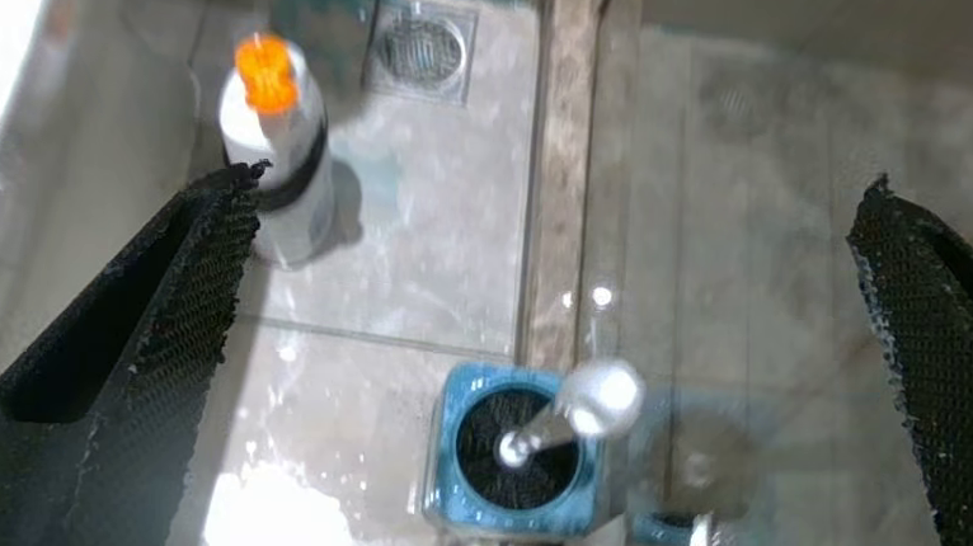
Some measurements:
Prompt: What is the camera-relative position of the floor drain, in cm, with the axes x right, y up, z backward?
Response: (-5.1, 19.8, -80.3)

